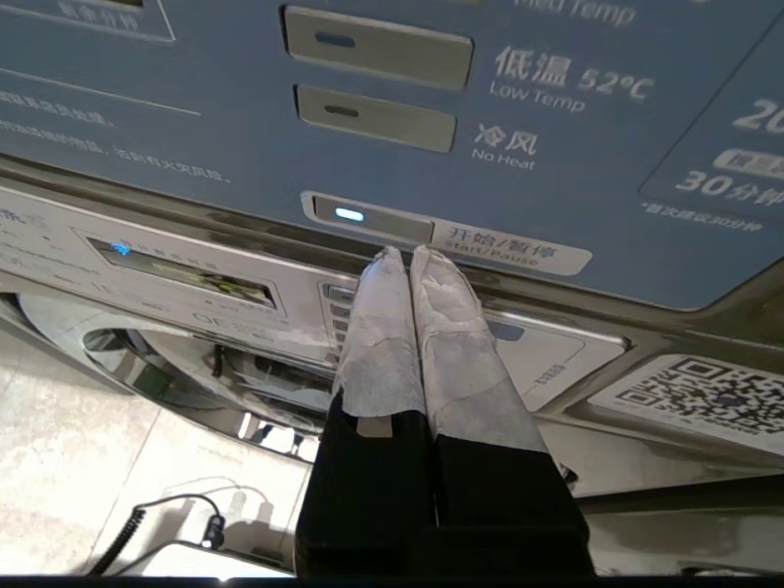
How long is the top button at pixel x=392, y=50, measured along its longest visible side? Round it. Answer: It comes to about 1 inch.
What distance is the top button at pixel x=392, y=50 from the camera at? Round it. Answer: About 3 inches from the camera.
